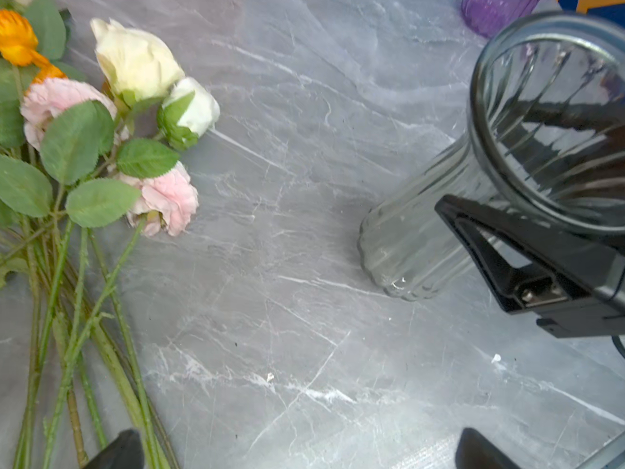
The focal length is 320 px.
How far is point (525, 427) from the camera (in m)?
0.334
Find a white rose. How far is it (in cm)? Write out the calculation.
Location: (137, 62)
Edges: (102, 70), (161, 40)
Size in pixels = √((161 − 102)² + (70 − 40)²) = 66 px
Physical size ≈ 5.9 cm
Depth = focal length × physical size ÷ size in pixels = 320 × 5.9 ÷ 66 = 28.6 cm
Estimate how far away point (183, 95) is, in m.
0.302
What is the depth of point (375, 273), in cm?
32.9
